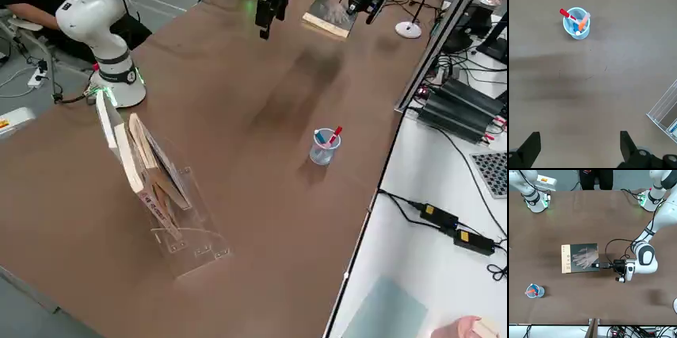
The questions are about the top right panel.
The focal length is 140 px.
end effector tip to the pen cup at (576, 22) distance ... 16 inches
